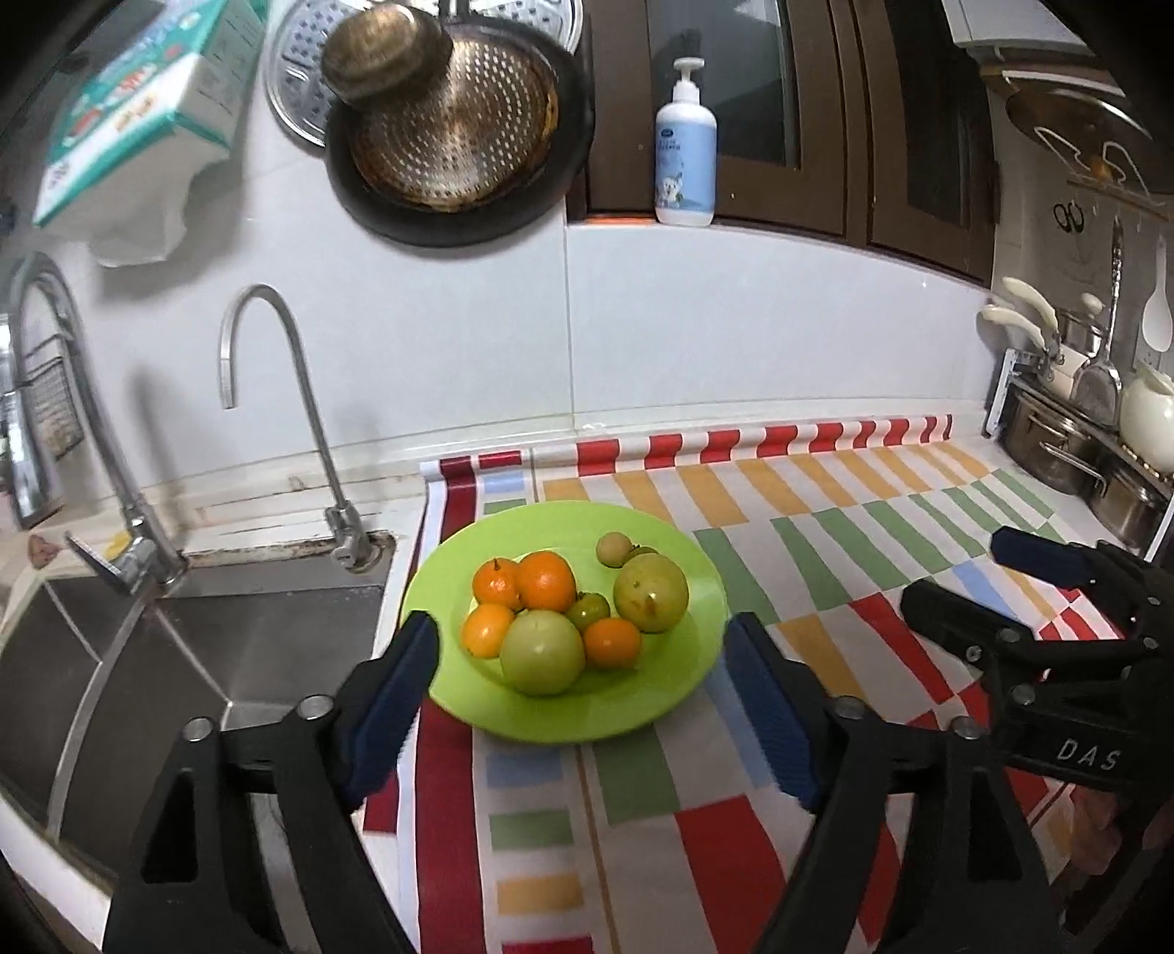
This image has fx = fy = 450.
Could you estimate how far the green round fruit at x=540, y=657 is from the camera, in centimeters? Roughly is fine. Leave out the unit.
23
Determine the physical width of the round orange at x=613, y=641. [centimeters] Roughly is fine. Leave out the unit.
3
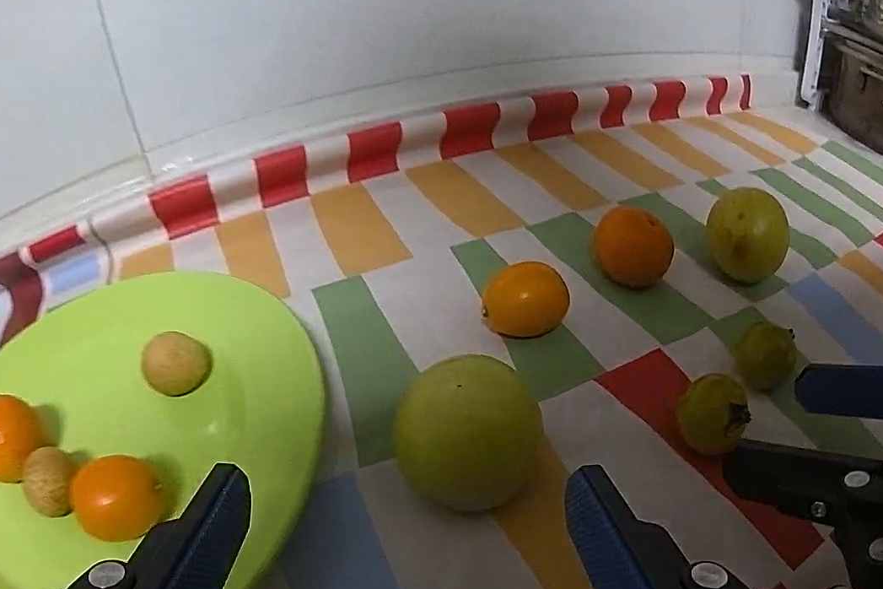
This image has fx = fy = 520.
Could you estimate how far the large green fruit at x=466, y=424 is from the camera, in centimeters? Roughly is fine. Leave out the unit.
15
Determine the physical width of the large green fruit at x=466, y=424. [centimeters] Roughly is fine. Leave out the unit.
5
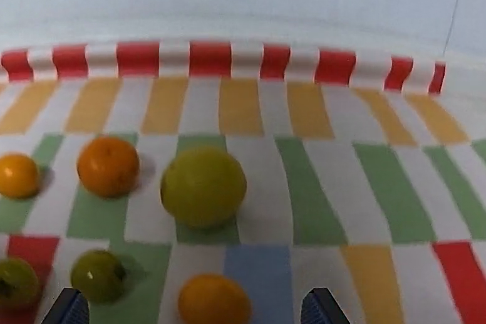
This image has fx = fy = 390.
Could you estimate how far the big yellow-green fruit at x=205, y=185 is from the camera, in centimeters? Roughly is fine. Leave out the unit.
21
Determine the physical width of the big yellow-green fruit at x=205, y=185. [centimeters] Roughly is fine. Leave out the unit.
5
